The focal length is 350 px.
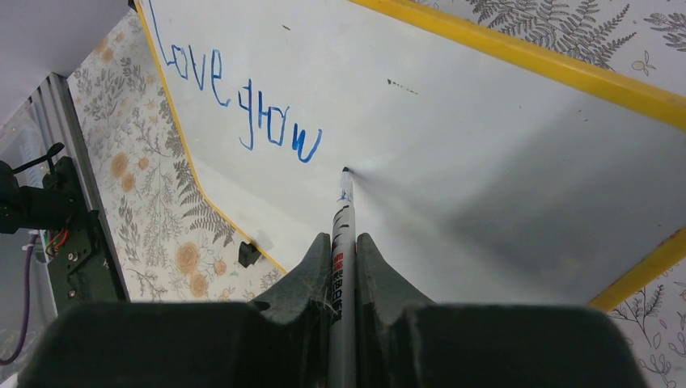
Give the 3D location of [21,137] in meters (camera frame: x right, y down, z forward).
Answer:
(-0.628, -0.117, 0.668)

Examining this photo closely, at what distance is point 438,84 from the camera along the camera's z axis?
12.6 centimetres

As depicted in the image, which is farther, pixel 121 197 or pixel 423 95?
pixel 121 197

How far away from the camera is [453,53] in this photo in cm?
11.7

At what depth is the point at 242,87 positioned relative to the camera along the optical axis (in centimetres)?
22.4

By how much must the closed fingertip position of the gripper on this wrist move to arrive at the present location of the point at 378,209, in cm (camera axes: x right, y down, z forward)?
(1.8, -1.2, 4.3)

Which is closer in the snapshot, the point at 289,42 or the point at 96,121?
the point at 289,42

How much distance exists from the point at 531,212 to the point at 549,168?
2.0cm

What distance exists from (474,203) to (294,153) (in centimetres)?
11.9

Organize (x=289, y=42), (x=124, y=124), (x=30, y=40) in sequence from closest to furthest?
(x=289, y=42)
(x=124, y=124)
(x=30, y=40)

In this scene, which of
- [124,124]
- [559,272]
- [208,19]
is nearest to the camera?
[559,272]

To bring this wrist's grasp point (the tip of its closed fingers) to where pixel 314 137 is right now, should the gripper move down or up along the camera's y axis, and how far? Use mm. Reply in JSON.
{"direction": "up", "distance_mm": 53}

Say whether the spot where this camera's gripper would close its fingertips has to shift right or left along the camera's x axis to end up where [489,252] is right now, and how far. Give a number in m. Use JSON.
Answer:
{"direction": "right", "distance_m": 0.063}

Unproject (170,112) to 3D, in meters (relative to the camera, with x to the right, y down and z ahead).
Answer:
(-0.261, -0.126, 0.514)

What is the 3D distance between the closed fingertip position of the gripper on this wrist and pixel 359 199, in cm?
5.3

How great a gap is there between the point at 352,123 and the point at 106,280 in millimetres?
502

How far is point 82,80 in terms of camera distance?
626 millimetres

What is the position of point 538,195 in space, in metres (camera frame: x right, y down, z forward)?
(0.068, -0.001, 0.122)

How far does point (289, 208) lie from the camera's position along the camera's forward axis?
27.0 centimetres

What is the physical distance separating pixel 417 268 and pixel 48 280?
2.073ft

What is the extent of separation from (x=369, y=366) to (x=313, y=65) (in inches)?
5.45

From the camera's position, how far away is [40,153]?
2.067 ft

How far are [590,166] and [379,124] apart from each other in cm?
8.2

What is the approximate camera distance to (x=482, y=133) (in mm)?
125

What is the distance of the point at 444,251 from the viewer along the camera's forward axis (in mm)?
178

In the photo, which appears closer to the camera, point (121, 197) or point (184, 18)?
point (184, 18)

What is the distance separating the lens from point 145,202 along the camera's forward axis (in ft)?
1.639
